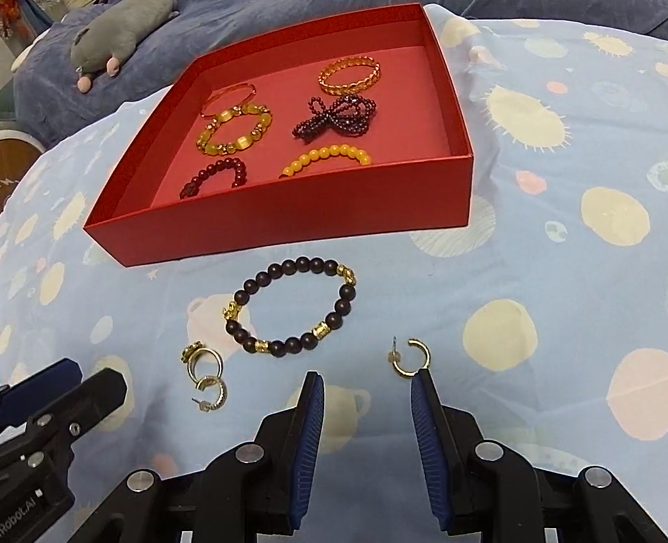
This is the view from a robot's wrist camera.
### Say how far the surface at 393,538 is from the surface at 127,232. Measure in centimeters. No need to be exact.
22 cm

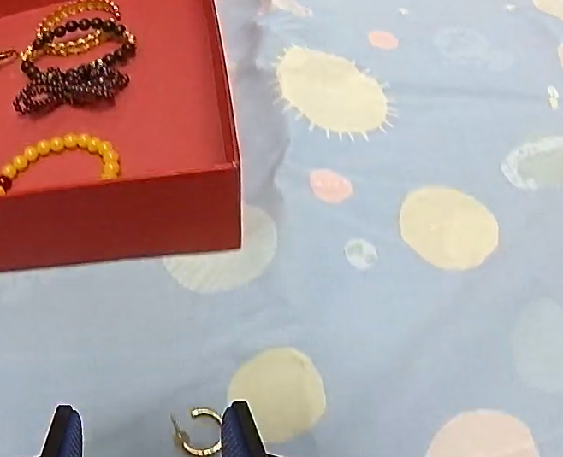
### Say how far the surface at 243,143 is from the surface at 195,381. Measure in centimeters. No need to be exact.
12 cm

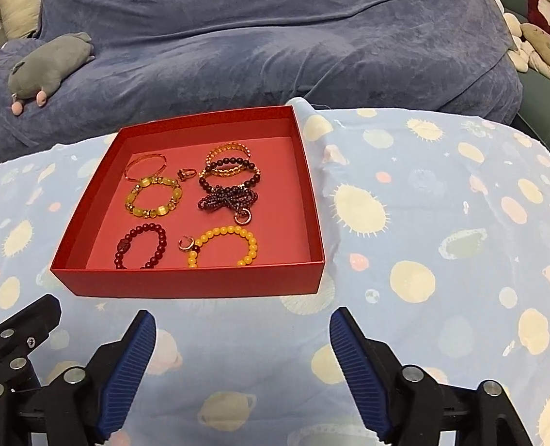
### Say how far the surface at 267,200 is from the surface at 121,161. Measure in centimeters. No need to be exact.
21 cm

